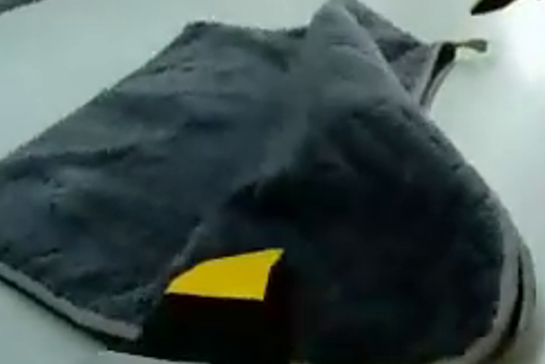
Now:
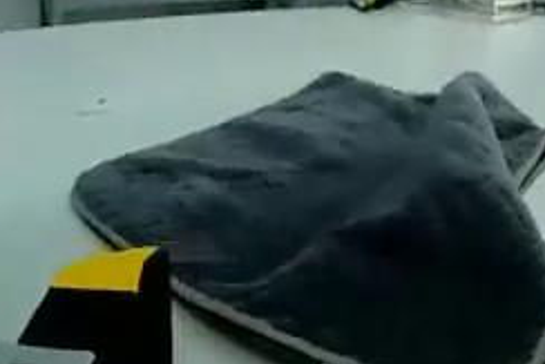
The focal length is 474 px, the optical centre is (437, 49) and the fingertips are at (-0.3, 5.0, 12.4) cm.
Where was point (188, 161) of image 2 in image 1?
[57, 154]
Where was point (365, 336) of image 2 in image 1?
[292, 326]
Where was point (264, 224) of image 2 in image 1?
[149, 210]
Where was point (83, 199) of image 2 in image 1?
out of view
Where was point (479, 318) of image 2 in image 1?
[418, 275]
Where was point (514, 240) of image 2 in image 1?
[433, 168]
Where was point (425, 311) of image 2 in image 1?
[353, 280]
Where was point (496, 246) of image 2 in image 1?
[414, 180]
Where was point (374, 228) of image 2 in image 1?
[269, 187]
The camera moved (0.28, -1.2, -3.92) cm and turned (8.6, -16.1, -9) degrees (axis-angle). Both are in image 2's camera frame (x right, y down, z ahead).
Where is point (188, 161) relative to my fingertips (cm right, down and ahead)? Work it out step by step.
Match in image 1: (57, 154)
Lens distortion: too large to triangulate
Depth ≈ 30.7 cm
Right of the camera ≈ -18.3 cm
Down from the camera ≈ 8.3 cm
From the fingertips = (right, down, depth) − fingertips = (-18.3, 8.3, 30.7) − (-0.3, 5.0, 12.4) = (-18.0, 3.3, 18.3) cm
Between the fingers? no
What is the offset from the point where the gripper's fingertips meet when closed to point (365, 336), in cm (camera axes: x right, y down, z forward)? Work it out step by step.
Match in image 1: (292, 326)
Lens distortion: too large to triangulate
Depth ≈ 16.7 cm
Right of the camera ≈ -3.0 cm
Down from the camera ≈ 11.8 cm
From the fingertips = (right, down, depth) − fingertips = (-3.0, 11.8, 16.7) − (-0.3, 5.0, 12.4) = (-2.7, 6.8, 4.3) cm
Between the fingers? no
